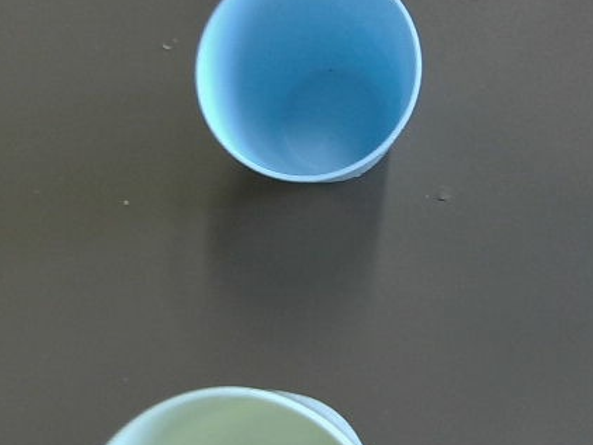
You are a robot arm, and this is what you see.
> In the actual world, the point at (366, 225) is how far from the point at (31, 58) in cm? No need to be exact.
18
> From where this photo was taken, how far away is the point at (31, 58) in cm? No need to be exact.
32
> What's the z-distance of the point at (139, 294) from the camera in cm? No need to be exact.
31
> Using depth, how far is the point at (139, 294) from the point at (25, 376) in cm? No need to be exact.
7
> Could you estimate how far the point at (378, 215) is from the camera in cm? No need to be exact.
29
> Along the viewing direction, how far away is the point at (77, 243) in cm? No need to be exact.
31
